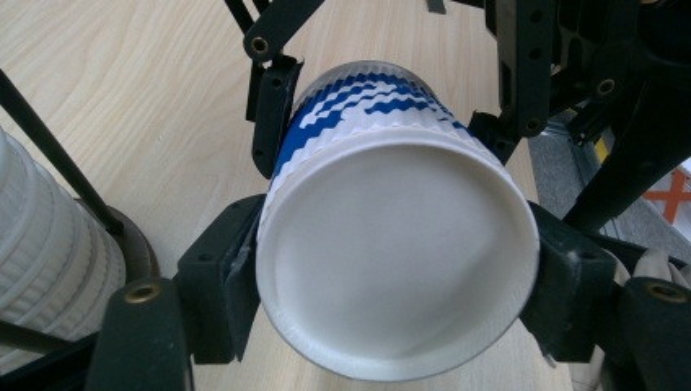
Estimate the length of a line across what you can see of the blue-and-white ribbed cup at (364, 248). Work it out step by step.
Actual span ~ 5.6 cm
Endpoints: (279, 330), (477, 141)
Apparent span = sqrt((477 - 279)**2 + (330 - 141)**2) = 274 px
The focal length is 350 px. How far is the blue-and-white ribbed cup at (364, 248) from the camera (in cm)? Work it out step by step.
Depth = focal length * actual span / apparent span = 350 * 5.6 / 274 = 7.2 cm
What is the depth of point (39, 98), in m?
0.249
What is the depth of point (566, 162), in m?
1.307
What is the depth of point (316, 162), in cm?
6.4
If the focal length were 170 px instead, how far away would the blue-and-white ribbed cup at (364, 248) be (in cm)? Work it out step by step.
Depth = focal length * actual span / apparent span = 170 * 5.6 / 274 = 3.5 cm
